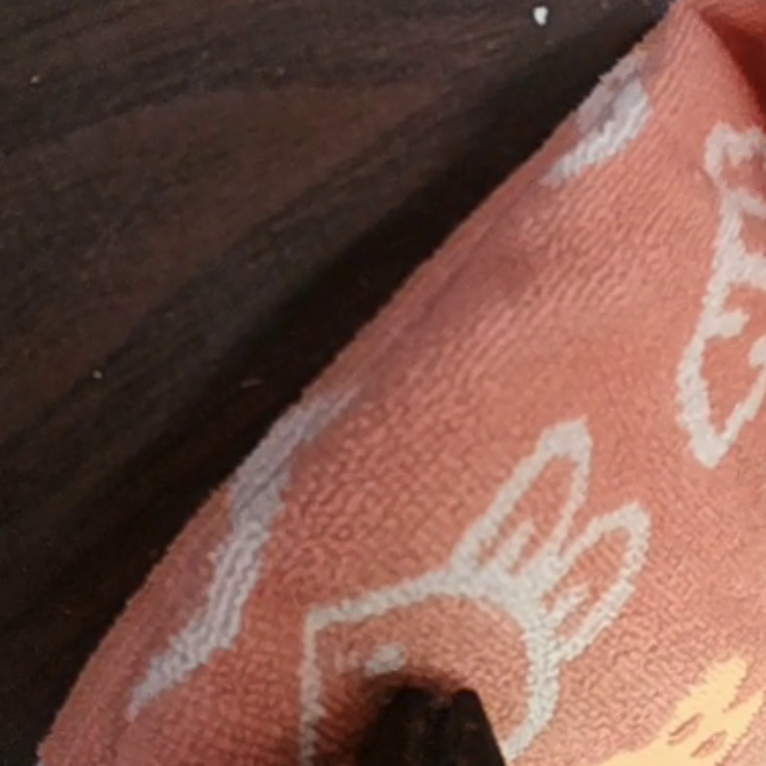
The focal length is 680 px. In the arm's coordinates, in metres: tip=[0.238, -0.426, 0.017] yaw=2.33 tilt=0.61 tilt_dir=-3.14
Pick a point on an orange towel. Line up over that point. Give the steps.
Orange towel: at (584, 488)
Going straight down, the gripper lands at: (411, 698)
Offset right in the image: about 0.016 m
Offset up in the image: about 0.037 m
Image right, in the arm's axes = (cos(yaw), sin(yaw)) = (cos(2.33), sin(2.33)) = (-0.688, 0.725)
Image up, in the arm's axes = (-sin(yaw), cos(yaw)) = (-0.725, -0.688)
Move = offset right * image right + offset up * image up = 0.016 * (-0.688, 0.725) + 0.037 * (-0.725, -0.688) = (-0.038, -0.014) m
Target = tip + move = (0.238, -0.426) + (-0.038, -0.014) = (0.200, -0.440) m
Length of the move = sqrt((-0.038)^2 + (-0.014)^2) = 0.040 m
Already lined up (within 0.02 m)? 0.040 >= 0.02, so no
